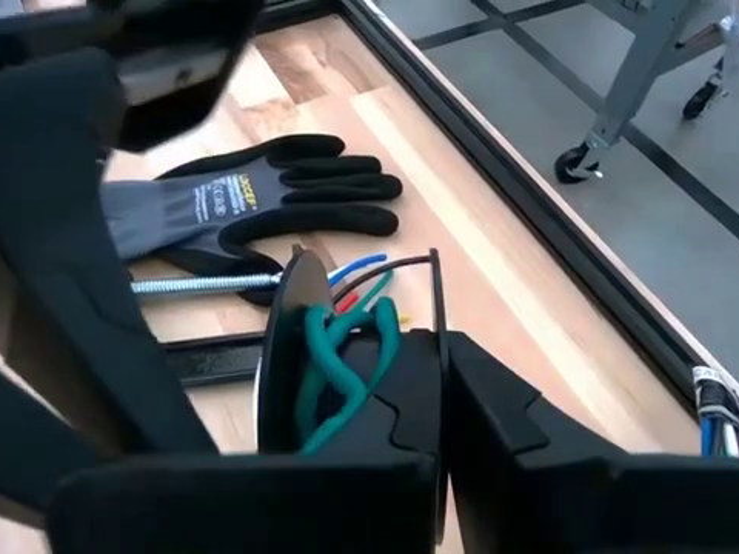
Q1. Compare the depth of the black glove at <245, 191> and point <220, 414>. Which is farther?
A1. black glove at <245, 191>

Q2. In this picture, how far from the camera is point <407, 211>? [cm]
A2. 38

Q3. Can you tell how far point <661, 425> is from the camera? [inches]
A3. 12

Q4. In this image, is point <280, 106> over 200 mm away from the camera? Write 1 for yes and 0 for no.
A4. 1

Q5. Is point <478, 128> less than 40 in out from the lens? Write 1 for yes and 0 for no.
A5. 1

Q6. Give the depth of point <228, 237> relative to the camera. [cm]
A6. 35

